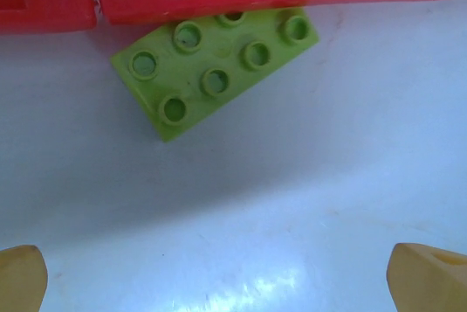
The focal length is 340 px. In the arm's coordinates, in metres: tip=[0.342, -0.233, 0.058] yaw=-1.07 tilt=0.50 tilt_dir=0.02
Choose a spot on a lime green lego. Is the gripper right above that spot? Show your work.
Lime green lego: pixel (190, 65)
Going straight down, the gripper lands at: (190, 226)
Offset right in the image: about -0.003 m
Offset up in the image: about 0.057 m
Image right, in the arm's axes = (cos(yaw), sin(yaw)) = (cos(-1.07), sin(-1.07)) = (0.480, -0.877)
Image up, in the arm's axes = (-sin(yaw), cos(yaw)) = (0.877, 0.480)
Move = offset right * image right + offset up * image up = -0.003 * (0.480, -0.877) + 0.057 * (0.877, 0.480) = (0.049, 0.030) m
Target = tip + move = (0.342, -0.233) + (0.049, 0.030) = (0.391, -0.203) m
Length of the move = sqrt(0.049^2 + 0.030^2) = 0.057 m
Lined up (within 0.02 m)? 0.057 >= 0.02, so no
